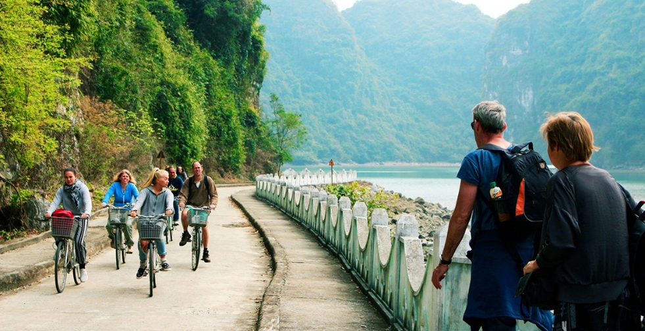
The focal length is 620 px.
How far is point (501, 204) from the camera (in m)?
3.82
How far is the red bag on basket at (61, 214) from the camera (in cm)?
856.2
